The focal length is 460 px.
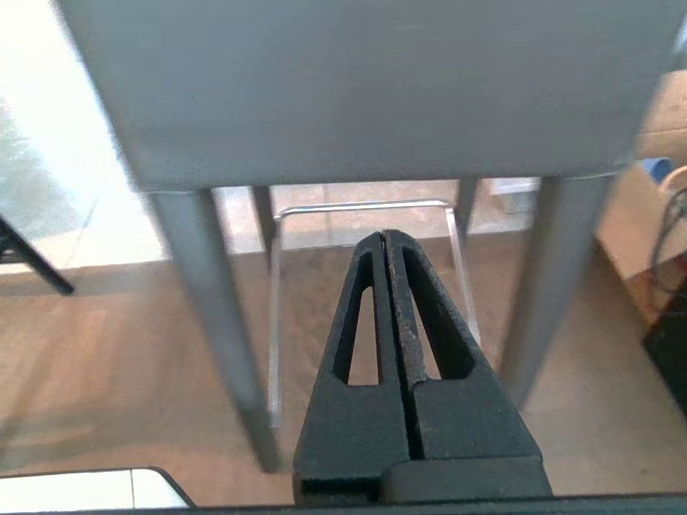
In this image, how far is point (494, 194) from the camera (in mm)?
1109

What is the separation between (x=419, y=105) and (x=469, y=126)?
0.038 meters

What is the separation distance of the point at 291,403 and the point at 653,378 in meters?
0.628

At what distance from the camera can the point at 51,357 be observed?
0.878 meters

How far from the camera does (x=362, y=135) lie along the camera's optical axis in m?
0.314

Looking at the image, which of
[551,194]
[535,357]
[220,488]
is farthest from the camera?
[220,488]

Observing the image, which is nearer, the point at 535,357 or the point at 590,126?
the point at 590,126

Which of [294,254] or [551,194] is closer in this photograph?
[551,194]

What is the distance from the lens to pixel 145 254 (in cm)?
105.3

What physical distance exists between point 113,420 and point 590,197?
0.800 m

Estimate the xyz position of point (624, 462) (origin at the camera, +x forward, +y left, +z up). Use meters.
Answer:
(0.695, -0.436, -0.318)

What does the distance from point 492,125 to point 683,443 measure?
705mm

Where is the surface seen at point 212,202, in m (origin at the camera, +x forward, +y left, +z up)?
(0.384, 0.109, 0.046)

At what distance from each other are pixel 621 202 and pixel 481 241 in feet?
0.943

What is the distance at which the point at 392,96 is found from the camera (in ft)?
0.968

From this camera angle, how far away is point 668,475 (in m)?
0.680

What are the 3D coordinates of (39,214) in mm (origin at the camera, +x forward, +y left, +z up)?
(1165, 773, 110)

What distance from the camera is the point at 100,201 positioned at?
1.189 m

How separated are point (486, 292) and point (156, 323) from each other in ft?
2.198

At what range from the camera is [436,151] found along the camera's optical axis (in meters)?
0.324

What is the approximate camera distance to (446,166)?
33.3 centimetres

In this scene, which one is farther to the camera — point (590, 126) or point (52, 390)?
point (52, 390)

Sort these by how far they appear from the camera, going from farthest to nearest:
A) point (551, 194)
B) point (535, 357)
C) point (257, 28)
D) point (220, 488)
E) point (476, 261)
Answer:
1. point (476, 261)
2. point (220, 488)
3. point (535, 357)
4. point (551, 194)
5. point (257, 28)
